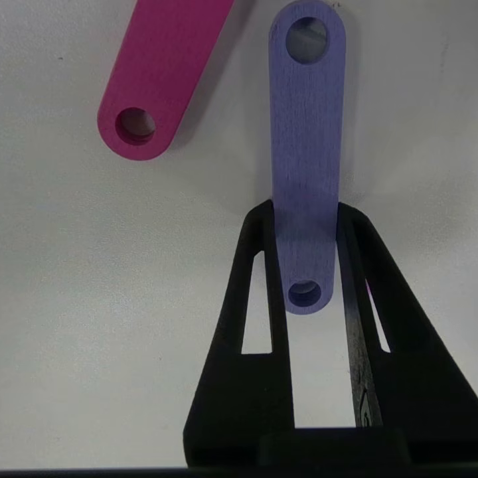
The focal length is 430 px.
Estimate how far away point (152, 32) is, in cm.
9.5
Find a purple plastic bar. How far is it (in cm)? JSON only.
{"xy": [308, 83], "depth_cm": 9.7}
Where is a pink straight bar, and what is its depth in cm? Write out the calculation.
Pixel: (175, 25)
Opposite edges: (118, 52), (195, 86)
Span in the image = √((195 − 118)² + (86 − 52)²) = 84 px
Physical span ≈ 1.8 cm
Distance = focal length × physical span / span in the image = 430 × 1.8 / 84 = 9.2 cm
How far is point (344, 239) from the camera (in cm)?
10.7
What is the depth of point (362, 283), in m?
0.09
